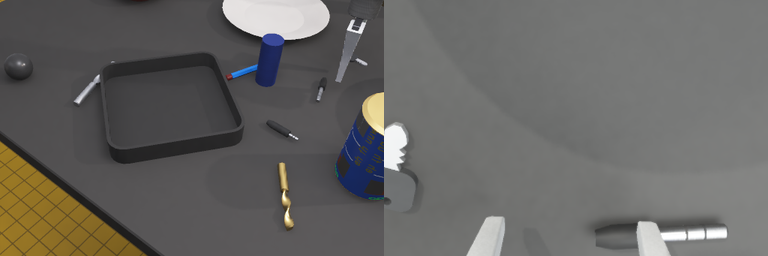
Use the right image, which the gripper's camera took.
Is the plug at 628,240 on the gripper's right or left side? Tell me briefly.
From what I can see, right.
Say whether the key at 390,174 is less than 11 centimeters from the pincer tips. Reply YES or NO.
YES.
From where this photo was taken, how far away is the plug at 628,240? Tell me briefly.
Roughly 16.5 centimeters from the viewpoint.
